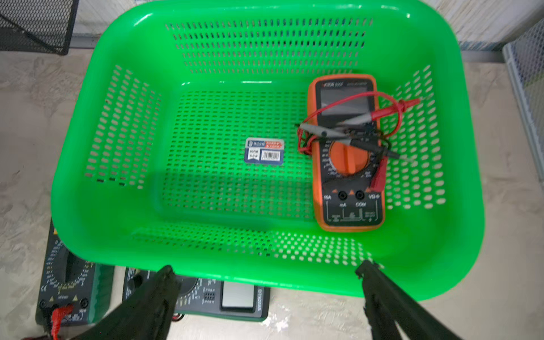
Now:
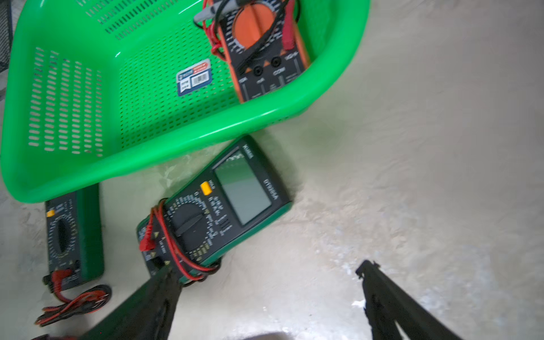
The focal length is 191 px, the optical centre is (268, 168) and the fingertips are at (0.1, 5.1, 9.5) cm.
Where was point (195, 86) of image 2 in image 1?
[264, 160]
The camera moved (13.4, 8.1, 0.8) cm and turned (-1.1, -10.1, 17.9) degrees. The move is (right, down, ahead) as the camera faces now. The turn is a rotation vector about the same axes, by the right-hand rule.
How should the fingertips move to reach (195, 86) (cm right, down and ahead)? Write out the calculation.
Match in image 1: (264, 160)
Lens distortion: small
Corrected for the turn = (264, 160) rotated by (1.1, 10.1, -17.9) degrees = (294, 153)
Parallax in x = 294 - 195 = 99 px
Pixels from centre = 294 - 268 = 26 px
Depth = (focal length * move right - pixels from centre * move ahead) / parallax = (191 * 13.4 - 26 * 0.8) / 99 = (2559.4 - 20.8) / 99 = 2538.6 / 99 = 25.6 cm
Right of the camera ~ -9.7 cm
Down from the camera ~ -10.4 cm
From the fingertips = (right, down, depth) - fingertips = (-9.7, -10.4, 25.6) - (0.1, 5.1, 9.5) = (-9.8, -15.5, 16.1) cm
Would closing now pinch that exact spot? no
